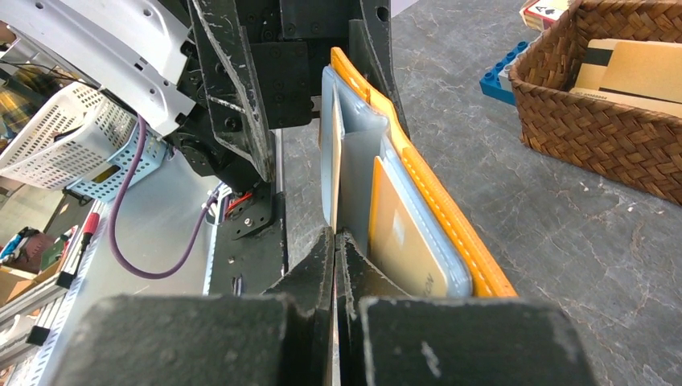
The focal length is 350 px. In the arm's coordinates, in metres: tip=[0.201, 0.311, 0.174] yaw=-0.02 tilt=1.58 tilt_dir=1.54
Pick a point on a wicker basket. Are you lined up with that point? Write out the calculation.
Wicker basket: at (618, 140)
Where the gripper would land if lowered straight down: (445, 340)
Offset right in the image ~ 0.150 m
Offset up in the image ~ 0.091 m
Image right, in the arm's axes = (cos(yaw), sin(yaw)) = (cos(-0.02), sin(-0.02)) = (1.000, -0.020)
Image up, in the arm's axes = (-sin(yaw), cos(yaw)) = (0.020, 1.000)
Move = offset right * image right + offset up * image up = 0.150 * (1.000, -0.020) + 0.091 * (0.020, 1.000) = (0.152, 0.088) m
New position = tip + move = (0.201, 0.311) + (0.152, 0.088) = (0.353, 0.399) m
Length of the move = sqrt(0.152**2 + 0.088**2) = 0.176 m
Lined up (within 0.02 m)? 0.176 >= 0.02, so no
